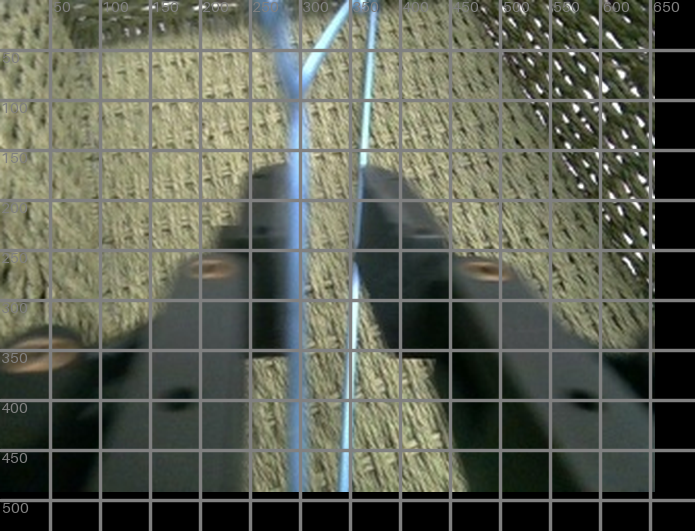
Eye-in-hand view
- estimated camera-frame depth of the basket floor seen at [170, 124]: 23.2 cm
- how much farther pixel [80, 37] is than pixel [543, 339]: 18.1 cm
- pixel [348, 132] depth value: 24.5 cm
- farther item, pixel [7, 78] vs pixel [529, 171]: pixel [529, 171]
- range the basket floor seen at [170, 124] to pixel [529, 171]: 19.7 cm
